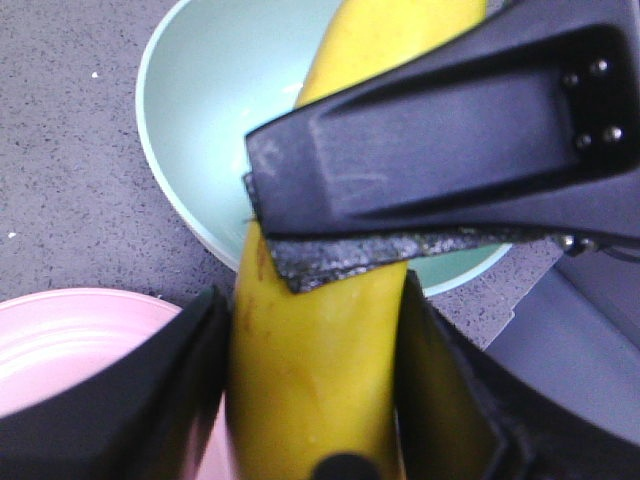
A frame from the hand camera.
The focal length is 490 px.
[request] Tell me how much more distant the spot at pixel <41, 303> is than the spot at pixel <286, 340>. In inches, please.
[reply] 5.4
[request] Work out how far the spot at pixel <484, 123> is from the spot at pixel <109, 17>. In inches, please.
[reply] 13.2
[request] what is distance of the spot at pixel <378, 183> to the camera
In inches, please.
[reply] 3.9
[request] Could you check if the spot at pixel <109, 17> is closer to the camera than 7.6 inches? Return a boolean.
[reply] False
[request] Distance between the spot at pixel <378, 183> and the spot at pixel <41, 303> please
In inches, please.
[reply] 8.3
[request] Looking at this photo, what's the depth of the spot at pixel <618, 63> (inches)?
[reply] 3.6
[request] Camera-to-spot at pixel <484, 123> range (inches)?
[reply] 3.8
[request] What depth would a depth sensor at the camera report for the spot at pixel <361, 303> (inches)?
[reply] 4.1
